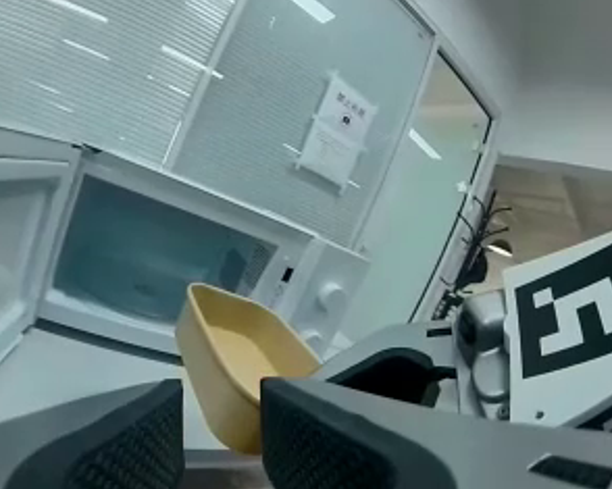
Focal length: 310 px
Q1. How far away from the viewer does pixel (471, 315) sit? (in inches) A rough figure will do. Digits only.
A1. 6

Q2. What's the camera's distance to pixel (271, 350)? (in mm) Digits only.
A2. 314

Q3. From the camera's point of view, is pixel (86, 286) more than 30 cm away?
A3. Yes

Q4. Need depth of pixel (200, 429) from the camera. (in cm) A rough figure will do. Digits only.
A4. 33

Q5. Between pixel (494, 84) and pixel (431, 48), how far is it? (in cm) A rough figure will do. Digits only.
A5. 80

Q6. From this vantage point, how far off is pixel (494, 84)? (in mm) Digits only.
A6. 2102

